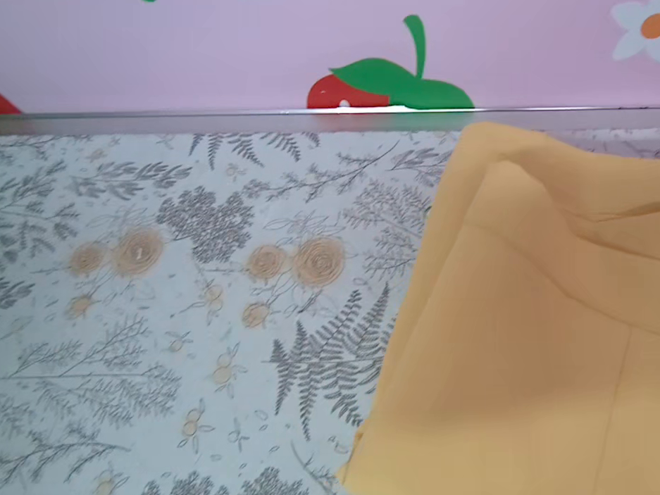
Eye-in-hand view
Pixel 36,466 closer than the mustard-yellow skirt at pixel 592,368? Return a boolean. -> False
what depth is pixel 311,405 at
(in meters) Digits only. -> 0.317
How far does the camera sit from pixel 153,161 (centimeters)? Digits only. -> 46.4
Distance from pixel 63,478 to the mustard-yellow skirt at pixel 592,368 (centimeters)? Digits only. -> 34.1
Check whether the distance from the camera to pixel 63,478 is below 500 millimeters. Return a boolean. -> True
